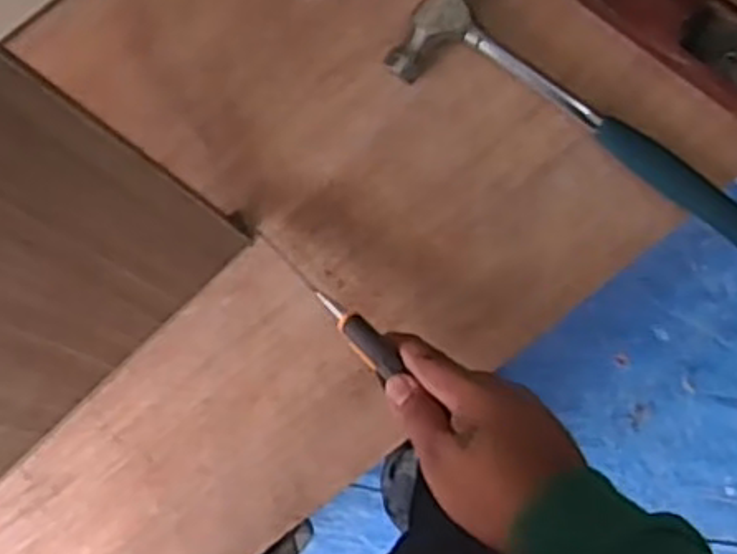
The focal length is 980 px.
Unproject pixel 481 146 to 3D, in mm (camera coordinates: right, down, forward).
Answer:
(72, -83, 616)

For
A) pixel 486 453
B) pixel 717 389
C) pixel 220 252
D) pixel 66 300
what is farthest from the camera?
pixel 717 389

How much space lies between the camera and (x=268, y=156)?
611mm

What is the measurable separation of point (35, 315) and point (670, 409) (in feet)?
2.981

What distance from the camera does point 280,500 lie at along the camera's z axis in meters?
0.631

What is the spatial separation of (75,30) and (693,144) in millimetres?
395

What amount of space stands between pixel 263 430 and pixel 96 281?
5.79 inches

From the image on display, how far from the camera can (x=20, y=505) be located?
2.076 feet

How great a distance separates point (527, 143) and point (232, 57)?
195mm

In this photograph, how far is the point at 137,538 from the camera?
2.085ft

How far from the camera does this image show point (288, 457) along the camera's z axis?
24.71 inches

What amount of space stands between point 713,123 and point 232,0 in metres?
0.315

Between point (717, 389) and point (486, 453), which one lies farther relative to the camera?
point (717, 389)

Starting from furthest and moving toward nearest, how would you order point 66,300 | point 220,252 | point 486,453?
point 220,252
point 66,300
point 486,453

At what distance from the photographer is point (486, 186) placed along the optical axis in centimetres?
62.0

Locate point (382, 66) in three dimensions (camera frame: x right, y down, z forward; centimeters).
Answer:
(0.9, -13.2, 60.8)

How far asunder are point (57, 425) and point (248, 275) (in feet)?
0.503

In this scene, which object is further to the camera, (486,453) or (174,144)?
(174,144)

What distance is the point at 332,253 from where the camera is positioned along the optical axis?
0.628 metres

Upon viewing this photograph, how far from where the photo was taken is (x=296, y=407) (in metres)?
0.627

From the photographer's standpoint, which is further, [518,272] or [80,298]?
[518,272]

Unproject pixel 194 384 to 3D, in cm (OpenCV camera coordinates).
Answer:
(-11.1, 6.8, 62.9)

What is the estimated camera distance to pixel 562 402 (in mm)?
1249
